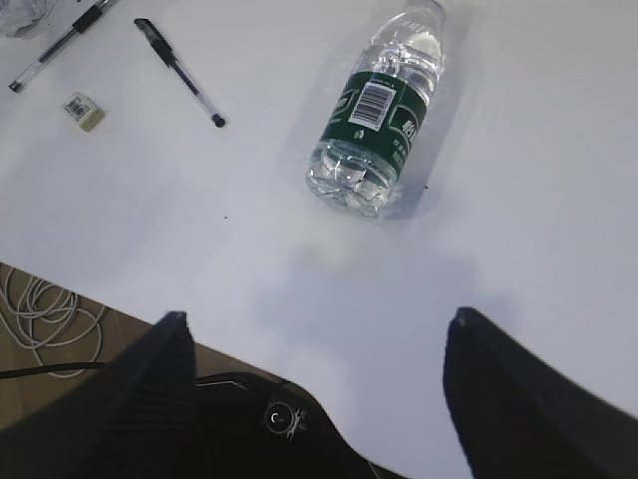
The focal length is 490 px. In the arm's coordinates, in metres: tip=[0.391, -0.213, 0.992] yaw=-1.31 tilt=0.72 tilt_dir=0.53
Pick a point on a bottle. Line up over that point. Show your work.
Bottle: at (384, 111)
Where the gripper would land: (385, 341)
Offset right in the image ~ 0.009 m
Offset up in the image ~ 0.142 m
Image right, in the arm's axes = (cos(yaw), sin(yaw)) = (cos(-1.31), sin(-1.31)) = (0.258, -0.966)
Image up, in the arm's axes = (-sin(yaw), cos(yaw)) = (0.966, 0.258)
Move = offset right * image right + offset up * image up = 0.009 * (0.258, -0.966) + 0.142 * (0.966, 0.258) = (0.139, 0.028) m
New position = tip + move = (0.391, -0.213) + (0.139, 0.028) = (0.530, -0.185) m
Length of the move = sqrt(0.139**2 + 0.028**2) = 0.142 m
Already lined up (within 0.02 m)? 0.142 >= 0.02, so no
